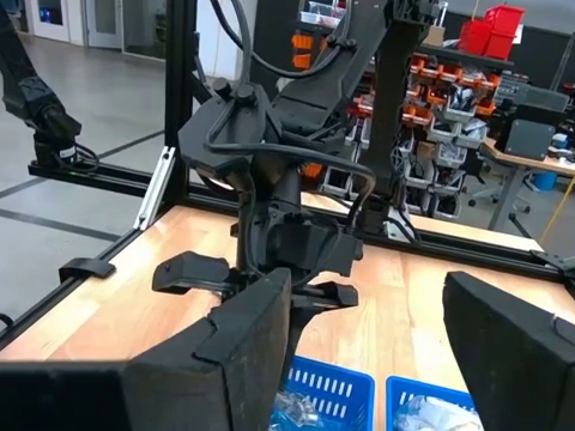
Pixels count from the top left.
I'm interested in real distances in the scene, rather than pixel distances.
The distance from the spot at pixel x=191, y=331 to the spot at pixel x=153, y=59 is 6.51 m.
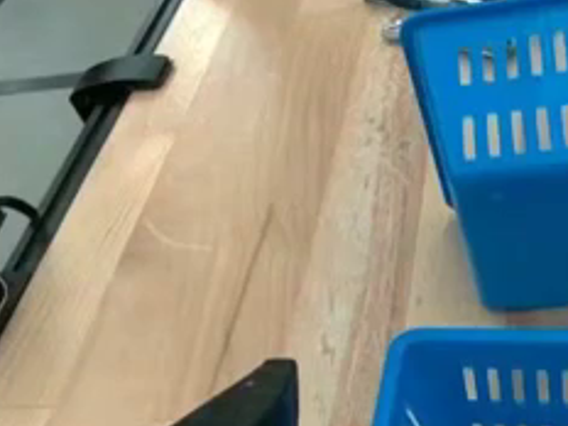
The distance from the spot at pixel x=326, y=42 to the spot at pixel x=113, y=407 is 0.24 m.
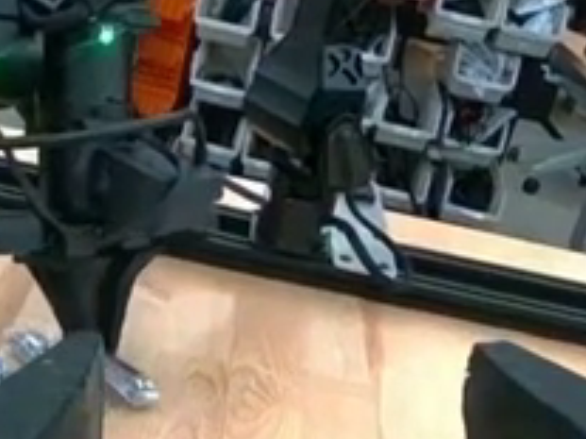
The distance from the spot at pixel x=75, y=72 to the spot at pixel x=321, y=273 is 0.29 m.
